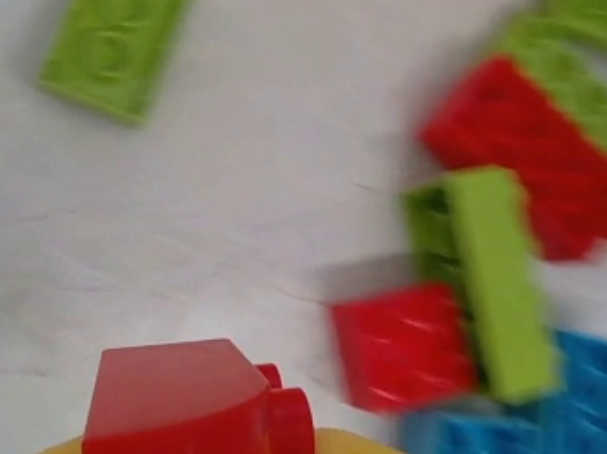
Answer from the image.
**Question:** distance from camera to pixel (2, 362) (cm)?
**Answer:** 18.2 centimeters

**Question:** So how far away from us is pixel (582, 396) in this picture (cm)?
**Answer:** 22.7 centimeters

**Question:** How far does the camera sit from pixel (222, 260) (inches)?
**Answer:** 8.2 inches

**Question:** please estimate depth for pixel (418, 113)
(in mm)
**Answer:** 240 millimeters

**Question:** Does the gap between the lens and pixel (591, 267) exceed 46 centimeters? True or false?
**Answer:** false

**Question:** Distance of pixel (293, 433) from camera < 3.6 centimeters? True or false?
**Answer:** false

